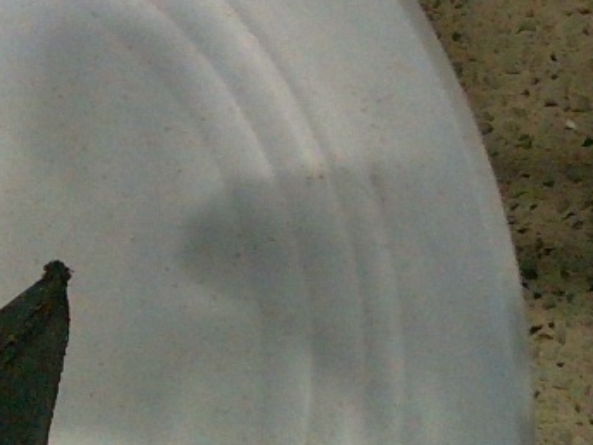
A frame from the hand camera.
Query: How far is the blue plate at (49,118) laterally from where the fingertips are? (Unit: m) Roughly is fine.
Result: left 0.05 m
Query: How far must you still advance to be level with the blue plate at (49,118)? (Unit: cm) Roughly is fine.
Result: 3 cm
